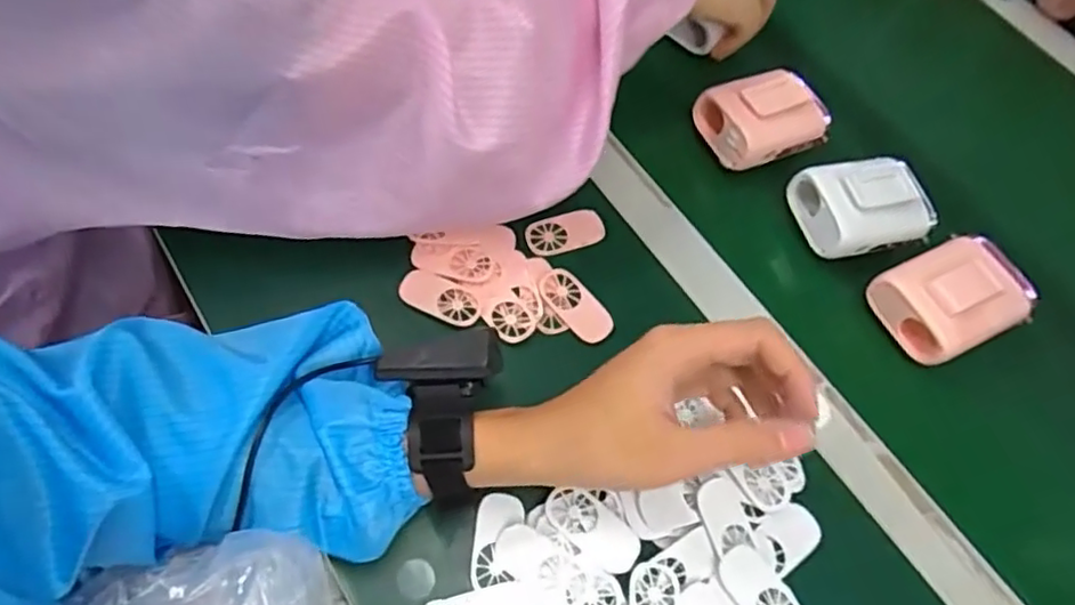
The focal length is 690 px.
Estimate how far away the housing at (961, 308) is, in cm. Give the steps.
Edge pixels: (886, 331), (1016, 266)
True size ≈ 9.9 cm
Apparent size = √((1016 - 886)² + (331 - 266)²) = 145 px
Distance = focal length · true size / apparent size = 690 · 9.9 / 145 = 47.1 cm
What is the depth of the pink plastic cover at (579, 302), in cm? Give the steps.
Edge pixels: (544, 274), (605, 340)
True size ≈ 6.2 cm
Apparent size = √((605 - 544)² + (340 - 274)²) = 90 px
Distance = focal length · true size / apparent size = 690 · 6.2 / 90 = 47.5 cm
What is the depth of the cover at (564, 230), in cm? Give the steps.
Edge pixels: (526, 244), (603, 222)
True size ≈ 5.8 cm
Apparent size = √((603 - 526)² + (244 - 222)²) = 80 px
Distance = focal length · true size / apparent size = 690 · 5.8 / 80 = 50.0 cm
